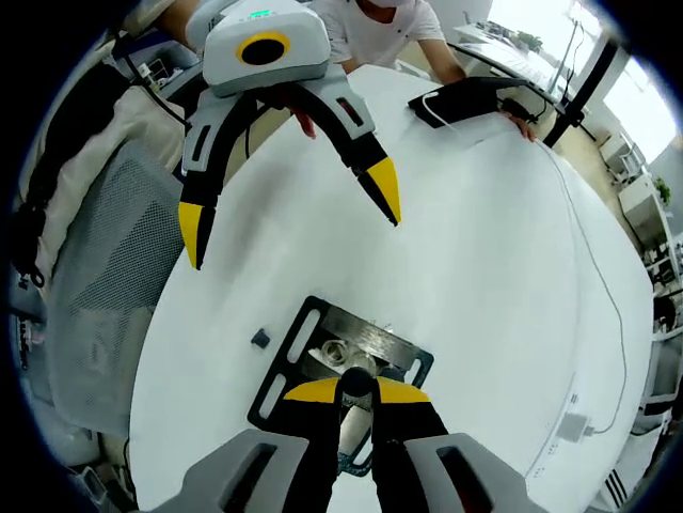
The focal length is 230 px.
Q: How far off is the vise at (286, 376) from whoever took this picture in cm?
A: 18.8 centimeters.
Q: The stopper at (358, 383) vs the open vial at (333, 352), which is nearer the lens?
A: The stopper.
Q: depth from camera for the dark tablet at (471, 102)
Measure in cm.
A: 26.9 centimeters.
